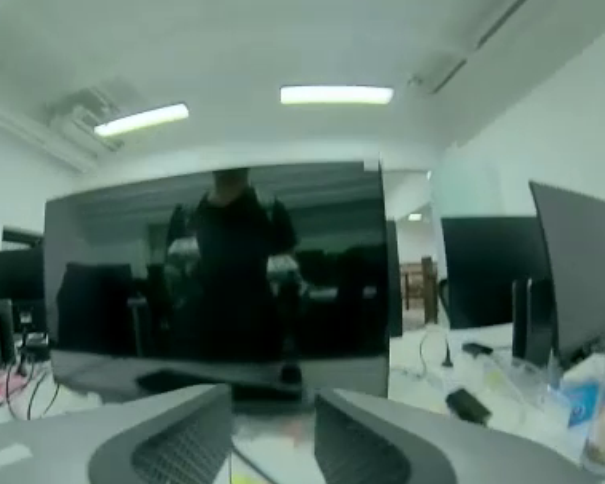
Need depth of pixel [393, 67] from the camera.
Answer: It's roughly 280.2 centimetres from the lens.
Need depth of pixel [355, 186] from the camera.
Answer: It's roughly 34.6 centimetres from the lens.
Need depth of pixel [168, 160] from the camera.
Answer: It's roughly 293.4 centimetres from the lens.
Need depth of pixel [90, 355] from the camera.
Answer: It's roughly 29.2 centimetres from the lens.
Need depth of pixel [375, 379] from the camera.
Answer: It's roughly 31.6 centimetres from the lens.
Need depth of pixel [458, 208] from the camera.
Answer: It's roughly 288.0 centimetres from the lens.
